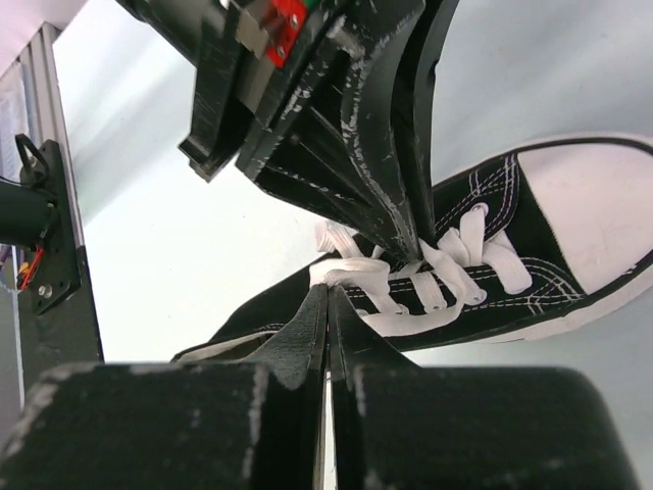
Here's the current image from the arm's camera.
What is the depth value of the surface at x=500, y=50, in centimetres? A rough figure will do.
23 cm
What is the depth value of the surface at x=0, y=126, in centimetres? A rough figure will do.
56 cm
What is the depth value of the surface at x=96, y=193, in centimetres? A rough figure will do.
41 cm
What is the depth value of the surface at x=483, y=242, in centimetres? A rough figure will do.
17 cm
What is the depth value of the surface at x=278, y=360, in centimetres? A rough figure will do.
8 cm
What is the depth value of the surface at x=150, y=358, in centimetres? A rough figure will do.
33 cm
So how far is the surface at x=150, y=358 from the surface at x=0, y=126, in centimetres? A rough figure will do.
47 cm
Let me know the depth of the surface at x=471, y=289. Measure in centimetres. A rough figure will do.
16 cm
